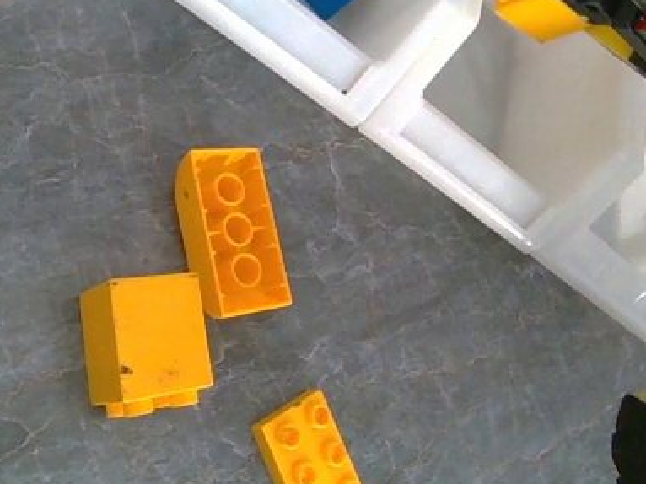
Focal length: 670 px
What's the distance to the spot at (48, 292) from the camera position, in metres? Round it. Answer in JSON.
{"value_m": 0.23}

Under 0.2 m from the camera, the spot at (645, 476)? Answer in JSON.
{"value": true}

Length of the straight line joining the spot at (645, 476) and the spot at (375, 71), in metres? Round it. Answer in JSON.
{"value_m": 0.22}

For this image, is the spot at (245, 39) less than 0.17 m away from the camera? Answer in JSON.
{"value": false}

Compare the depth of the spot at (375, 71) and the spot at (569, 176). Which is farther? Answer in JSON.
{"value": "spot at (569, 176)"}

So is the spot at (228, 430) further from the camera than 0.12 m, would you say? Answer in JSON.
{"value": true}

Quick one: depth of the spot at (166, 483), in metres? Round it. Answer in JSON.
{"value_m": 0.24}

